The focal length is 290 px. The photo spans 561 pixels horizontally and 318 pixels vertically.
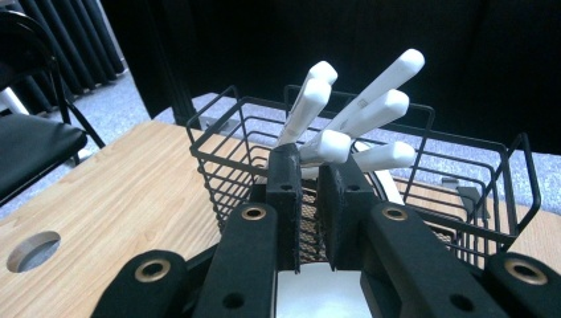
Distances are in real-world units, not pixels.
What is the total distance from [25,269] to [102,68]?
84.89 inches

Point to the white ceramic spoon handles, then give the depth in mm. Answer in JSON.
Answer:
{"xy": [369, 113], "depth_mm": 81}

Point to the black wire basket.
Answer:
[213, 154]

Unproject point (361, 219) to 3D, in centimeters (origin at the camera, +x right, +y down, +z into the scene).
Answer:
(2.2, 1.6, 7.8)

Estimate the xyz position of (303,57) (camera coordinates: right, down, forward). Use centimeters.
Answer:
(9.3, -41.5, 117.1)

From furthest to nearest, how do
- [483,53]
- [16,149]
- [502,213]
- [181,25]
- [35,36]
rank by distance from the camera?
[181,25] → [483,53] → [16,149] → [35,36] → [502,213]

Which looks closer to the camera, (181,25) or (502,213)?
(502,213)

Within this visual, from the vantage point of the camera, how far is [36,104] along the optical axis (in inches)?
67.68

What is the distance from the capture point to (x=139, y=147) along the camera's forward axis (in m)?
0.438

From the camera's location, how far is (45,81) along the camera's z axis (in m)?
1.738

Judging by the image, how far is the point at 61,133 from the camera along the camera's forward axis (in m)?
0.842

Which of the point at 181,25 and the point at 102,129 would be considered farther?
the point at 102,129

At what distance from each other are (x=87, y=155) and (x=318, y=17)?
3.958 ft

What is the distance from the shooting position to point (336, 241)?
81mm

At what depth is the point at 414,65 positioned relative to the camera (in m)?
0.089

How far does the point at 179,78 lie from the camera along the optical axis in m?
1.352

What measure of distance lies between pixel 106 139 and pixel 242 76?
84.8 cm

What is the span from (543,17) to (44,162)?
1.415 metres

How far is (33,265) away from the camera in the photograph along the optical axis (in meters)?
0.297
